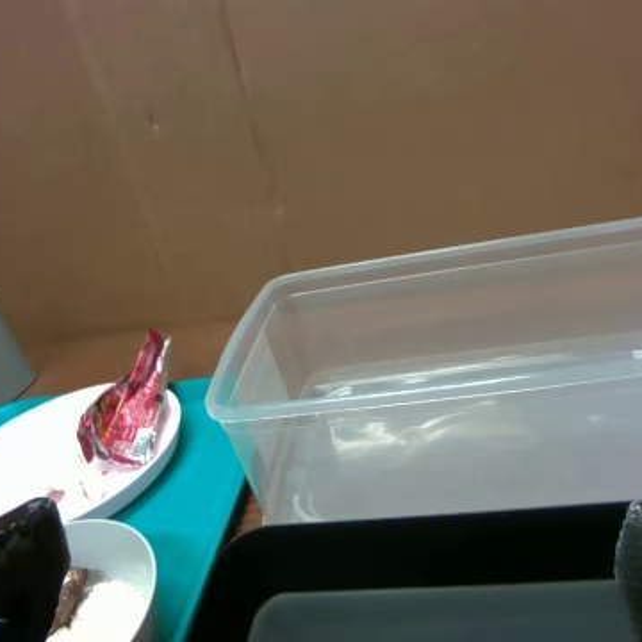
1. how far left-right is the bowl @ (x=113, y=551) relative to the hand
The lateral shift required before the jaws line up with the bowl @ (x=113, y=551) is 124 mm left.
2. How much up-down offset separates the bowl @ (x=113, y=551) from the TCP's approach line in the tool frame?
According to the wrist camera, the bowl @ (x=113, y=551) sits relative to the claw's center line at 175 mm down.
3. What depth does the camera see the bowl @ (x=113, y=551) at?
From the viewpoint of this photo, the bowl @ (x=113, y=551) is 314 mm away.
